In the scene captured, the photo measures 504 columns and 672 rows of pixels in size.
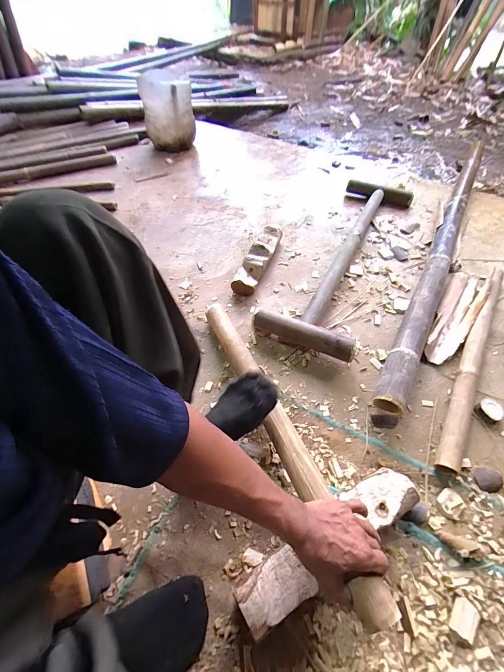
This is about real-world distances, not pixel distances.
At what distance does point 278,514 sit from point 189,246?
855mm

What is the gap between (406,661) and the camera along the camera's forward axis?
1.368ft

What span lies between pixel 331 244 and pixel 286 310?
346mm

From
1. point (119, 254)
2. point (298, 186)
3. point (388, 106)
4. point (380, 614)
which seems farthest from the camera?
point (388, 106)

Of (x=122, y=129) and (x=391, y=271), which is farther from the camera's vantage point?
(x=122, y=129)

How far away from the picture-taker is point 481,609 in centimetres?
44.2

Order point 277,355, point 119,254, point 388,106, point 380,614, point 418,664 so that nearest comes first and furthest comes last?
point 119,254 → point 380,614 → point 418,664 → point 277,355 → point 388,106

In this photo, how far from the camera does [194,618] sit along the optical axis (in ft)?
1.48

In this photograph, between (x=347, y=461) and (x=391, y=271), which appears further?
(x=391, y=271)

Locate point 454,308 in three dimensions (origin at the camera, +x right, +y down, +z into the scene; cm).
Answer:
(54.7, -7.4, 79.4)

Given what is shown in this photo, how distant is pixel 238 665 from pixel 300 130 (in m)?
2.48

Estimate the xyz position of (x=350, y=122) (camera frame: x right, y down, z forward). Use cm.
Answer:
(68.8, -149.6, 206.4)

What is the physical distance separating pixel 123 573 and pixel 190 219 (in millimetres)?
1021

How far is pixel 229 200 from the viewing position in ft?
3.81

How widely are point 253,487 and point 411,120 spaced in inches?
102.27

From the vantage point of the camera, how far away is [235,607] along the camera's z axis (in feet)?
1.49

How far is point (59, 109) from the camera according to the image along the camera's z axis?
1.38 metres

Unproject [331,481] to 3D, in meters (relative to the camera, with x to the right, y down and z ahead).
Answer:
(0.151, 0.276, 0.559)

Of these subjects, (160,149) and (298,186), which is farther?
(160,149)

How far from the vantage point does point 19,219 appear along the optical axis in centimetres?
22.2

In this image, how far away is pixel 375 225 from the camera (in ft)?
3.45

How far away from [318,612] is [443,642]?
0.18 meters

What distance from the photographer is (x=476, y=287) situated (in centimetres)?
83.9
